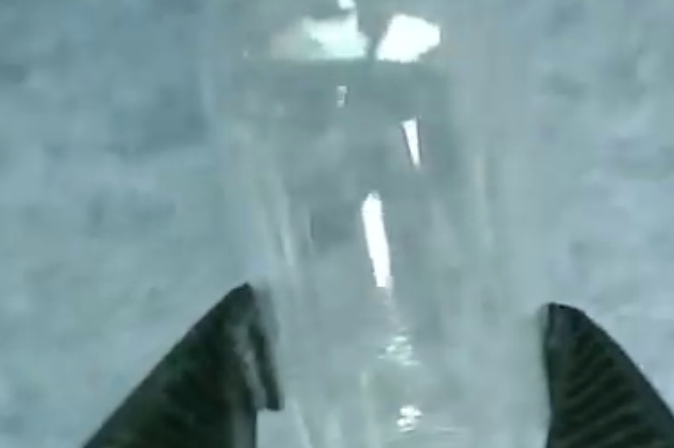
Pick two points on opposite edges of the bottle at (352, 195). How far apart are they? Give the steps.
Physical size ≈ 4.8 cm
Edges: (240, 214), (496, 171)
Size in pixels = √((496 - 240)² + (214 - 171)²) = 260 px
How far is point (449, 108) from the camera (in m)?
0.137
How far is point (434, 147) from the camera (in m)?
0.139
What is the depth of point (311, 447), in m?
0.161
